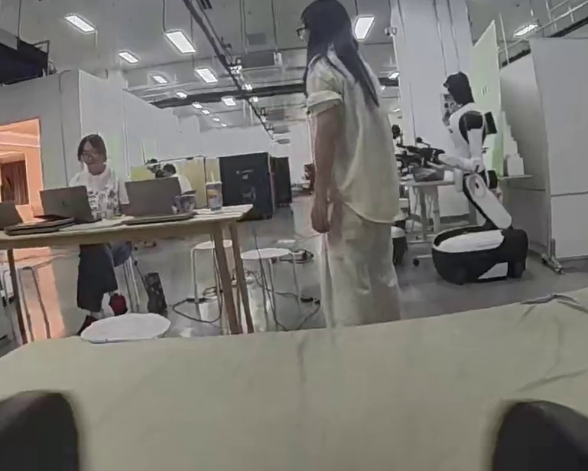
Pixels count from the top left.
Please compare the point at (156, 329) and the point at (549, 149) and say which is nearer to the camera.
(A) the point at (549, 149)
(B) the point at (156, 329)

(B)

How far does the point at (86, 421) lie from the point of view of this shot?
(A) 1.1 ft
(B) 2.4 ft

(B)

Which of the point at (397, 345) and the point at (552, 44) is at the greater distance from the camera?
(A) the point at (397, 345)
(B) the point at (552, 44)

(B)

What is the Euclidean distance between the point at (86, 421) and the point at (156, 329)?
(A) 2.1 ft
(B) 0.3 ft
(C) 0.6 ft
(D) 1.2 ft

(A)

